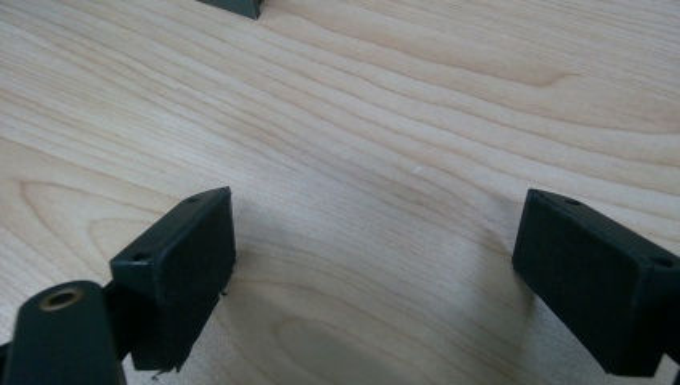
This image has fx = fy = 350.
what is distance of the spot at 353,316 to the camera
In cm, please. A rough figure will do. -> 9 centimeters
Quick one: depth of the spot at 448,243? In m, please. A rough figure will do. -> 0.10 meters
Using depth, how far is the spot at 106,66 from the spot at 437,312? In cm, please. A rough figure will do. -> 15 centimeters
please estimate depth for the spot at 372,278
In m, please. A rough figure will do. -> 0.10 meters
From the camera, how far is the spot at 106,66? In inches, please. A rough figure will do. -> 5 inches
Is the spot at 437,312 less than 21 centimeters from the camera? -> yes
